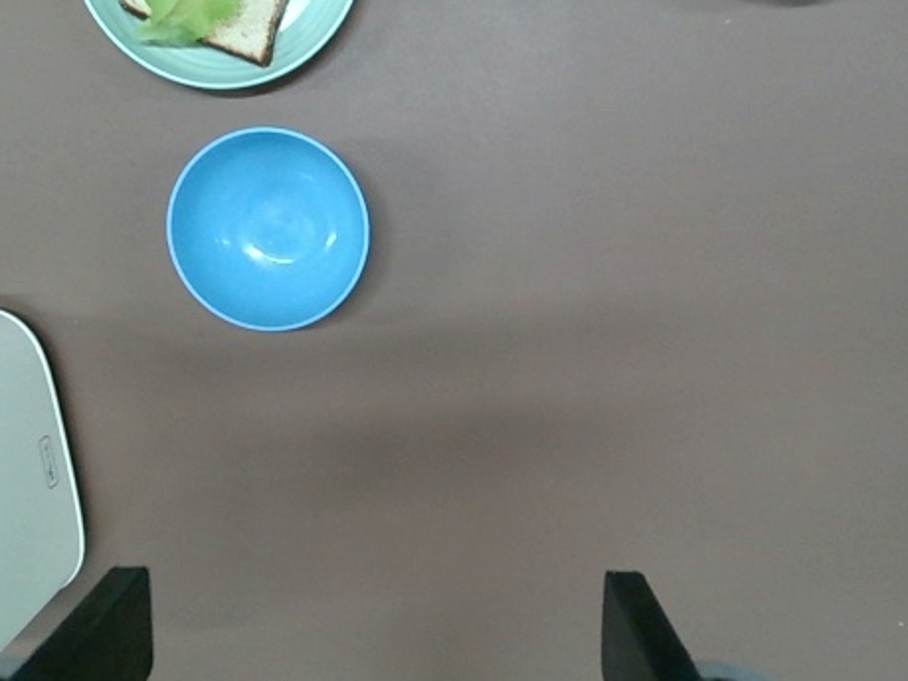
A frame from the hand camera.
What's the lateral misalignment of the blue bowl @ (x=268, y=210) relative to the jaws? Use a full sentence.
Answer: The lateral offset of the blue bowl @ (x=268, y=210) from the gripper fingertips is 10.6cm to the left.
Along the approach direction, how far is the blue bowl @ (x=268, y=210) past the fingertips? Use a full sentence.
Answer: The blue bowl @ (x=268, y=210) lies ahead of the gripper tips, along the gripper axis, by 39.3cm.
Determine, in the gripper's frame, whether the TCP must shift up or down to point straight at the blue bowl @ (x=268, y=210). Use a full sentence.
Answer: To aim directly at the blue bowl @ (x=268, y=210), the end effector must shift, in its own frame, up.
